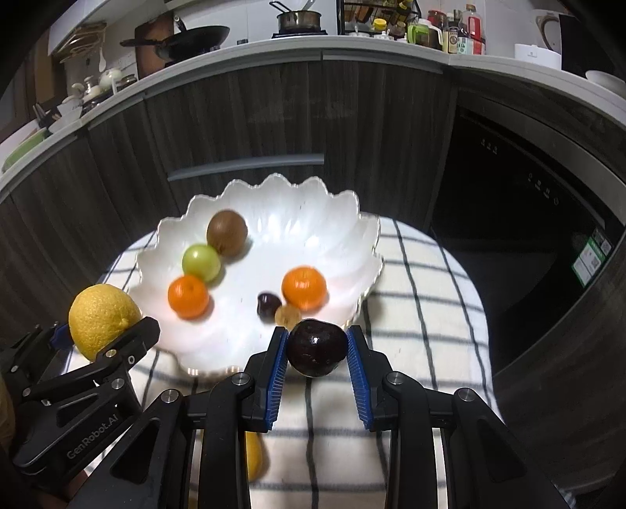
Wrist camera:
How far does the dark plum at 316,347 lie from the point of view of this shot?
That's 10.7 cm.
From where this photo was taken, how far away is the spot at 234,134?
Roughly 64.2 cm from the viewpoint.
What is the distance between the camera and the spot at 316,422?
That's 18.0 cm.
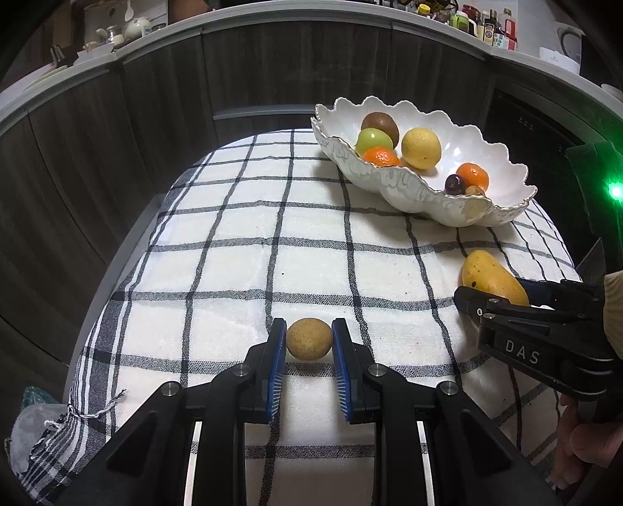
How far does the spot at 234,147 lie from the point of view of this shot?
That's 32.7 cm.
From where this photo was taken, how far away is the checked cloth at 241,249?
Roughly 19.1 cm from the viewpoint.
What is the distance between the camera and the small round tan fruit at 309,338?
That's 10.3 cm.
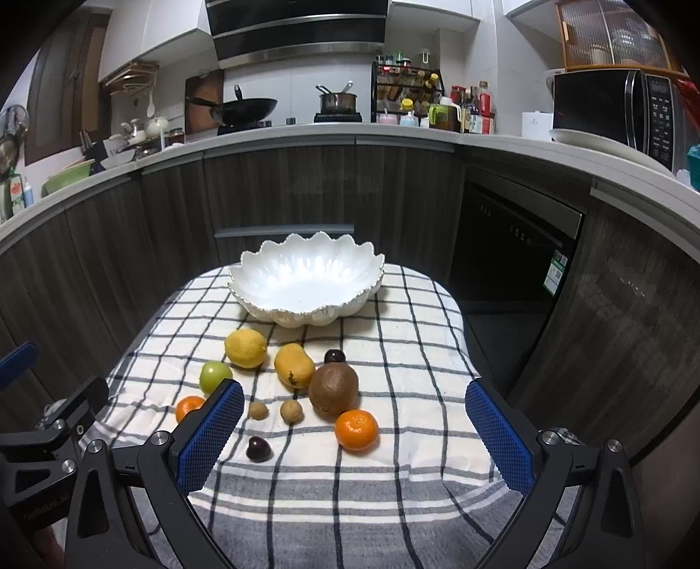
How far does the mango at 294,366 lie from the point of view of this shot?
That's 32.0 cm.
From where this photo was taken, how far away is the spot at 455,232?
Roughly 98.6 cm from the viewpoint.
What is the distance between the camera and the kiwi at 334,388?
That's 28.2 cm.
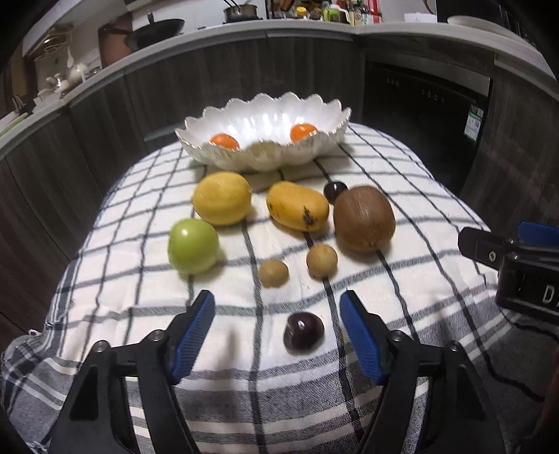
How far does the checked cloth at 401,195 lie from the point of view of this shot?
That's 24.1 cm.
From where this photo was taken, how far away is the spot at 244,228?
Roughly 21.9 cm from the viewpoint.
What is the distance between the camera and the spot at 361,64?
That's 62.9 cm.
